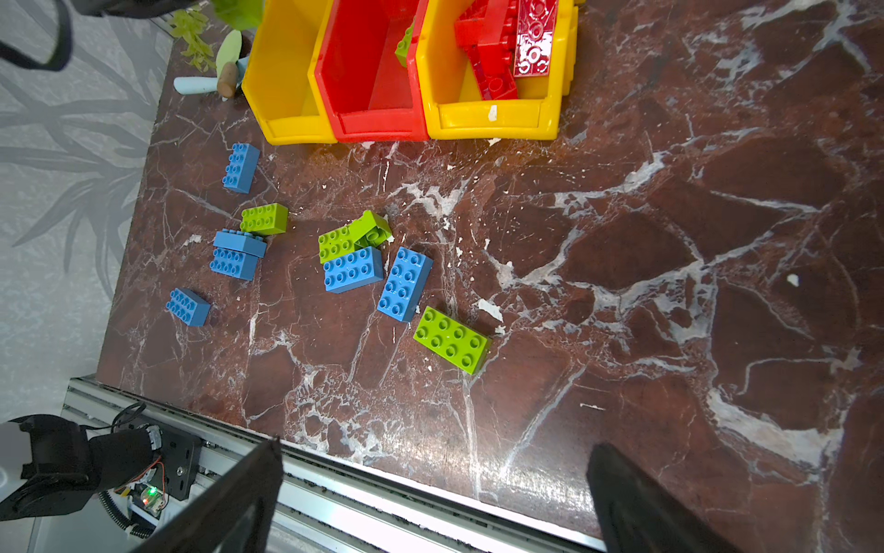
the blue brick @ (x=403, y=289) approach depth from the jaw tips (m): 0.202
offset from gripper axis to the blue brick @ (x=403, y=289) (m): 0.023 left and 0.056 down
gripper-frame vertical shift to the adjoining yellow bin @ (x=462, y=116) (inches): 3.3 up
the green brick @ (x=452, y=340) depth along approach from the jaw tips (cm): 15.9
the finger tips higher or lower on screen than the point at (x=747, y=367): lower
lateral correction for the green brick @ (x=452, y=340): right
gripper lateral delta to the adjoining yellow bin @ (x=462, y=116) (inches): 1.3 right
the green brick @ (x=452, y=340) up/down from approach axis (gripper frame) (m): 0.081 down
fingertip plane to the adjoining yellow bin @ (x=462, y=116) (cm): 25.4
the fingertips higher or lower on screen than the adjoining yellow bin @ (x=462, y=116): lower
